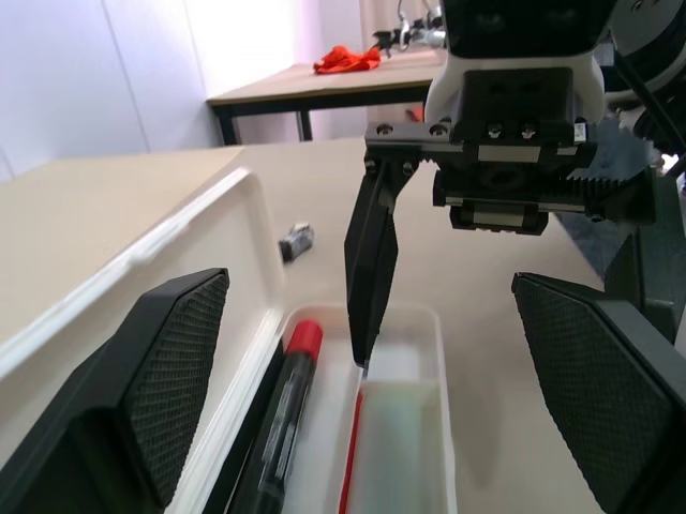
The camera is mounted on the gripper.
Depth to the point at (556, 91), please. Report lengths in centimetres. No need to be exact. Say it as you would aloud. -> thirteen centimetres
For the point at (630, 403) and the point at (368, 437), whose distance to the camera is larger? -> the point at (368, 437)
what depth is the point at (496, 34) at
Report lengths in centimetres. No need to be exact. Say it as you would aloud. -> twelve centimetres
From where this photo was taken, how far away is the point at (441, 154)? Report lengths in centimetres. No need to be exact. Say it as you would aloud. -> fourteen centimetres
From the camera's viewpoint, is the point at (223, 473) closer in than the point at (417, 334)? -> yep
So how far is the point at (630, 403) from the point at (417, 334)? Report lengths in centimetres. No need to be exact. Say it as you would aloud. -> nineteen centimetres
